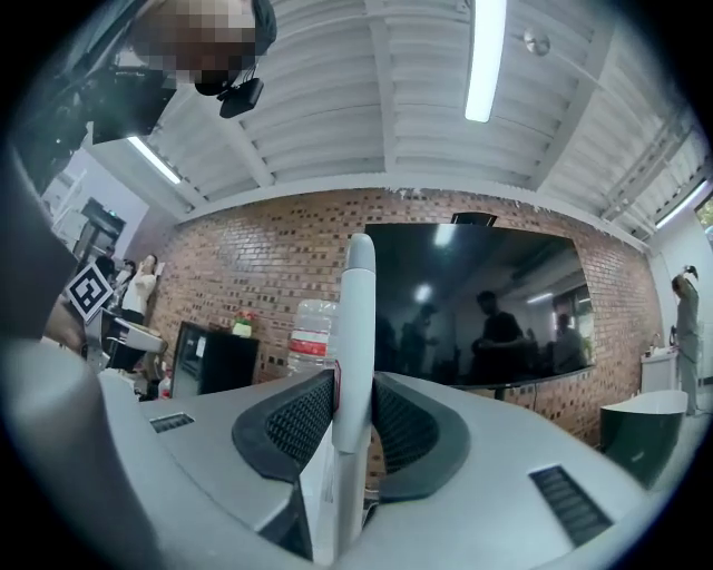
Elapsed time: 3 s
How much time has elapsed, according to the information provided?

The elapsed time is 3 seconds.

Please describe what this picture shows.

A gripper holds a slender white and grey object upright in a room with a brick wall, a large dark screen, and several people in the background.

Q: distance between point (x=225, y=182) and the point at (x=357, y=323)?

approx. 308 centimetres

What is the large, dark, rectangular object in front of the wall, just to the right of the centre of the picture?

A large television screen.

